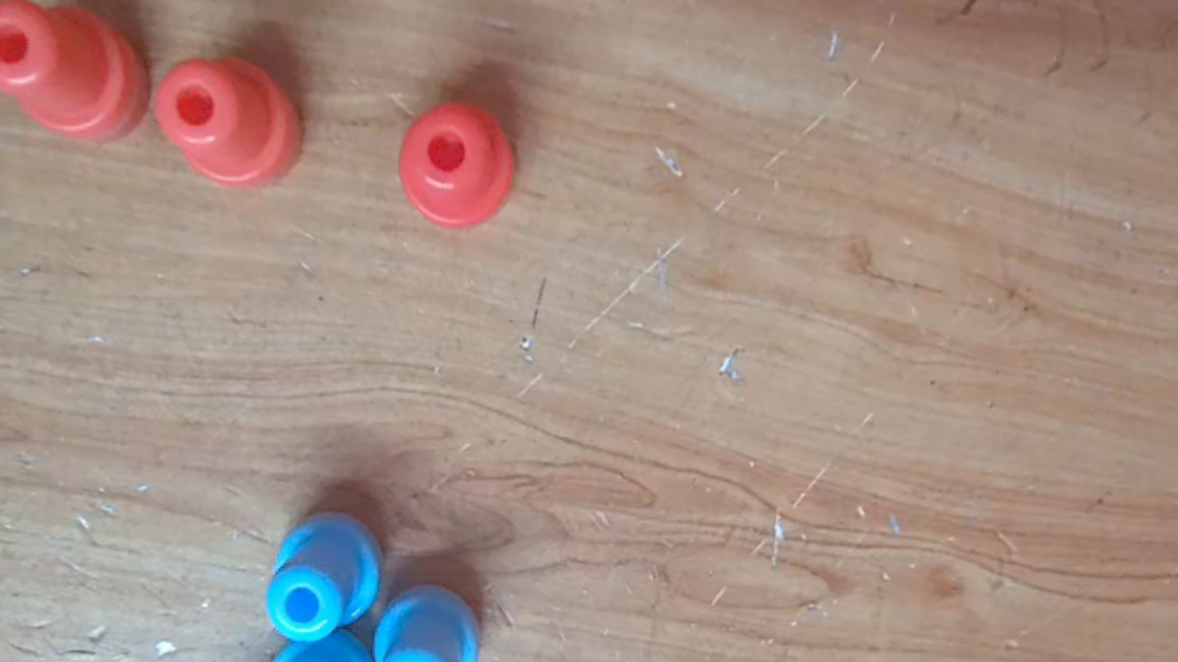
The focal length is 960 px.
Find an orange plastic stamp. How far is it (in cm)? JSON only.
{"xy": [51, 57], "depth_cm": 19.4}
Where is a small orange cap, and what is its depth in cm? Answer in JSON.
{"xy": [460, 151], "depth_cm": 20.4}
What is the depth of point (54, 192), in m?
0.234
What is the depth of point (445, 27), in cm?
23.0
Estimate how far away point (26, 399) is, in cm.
24.1
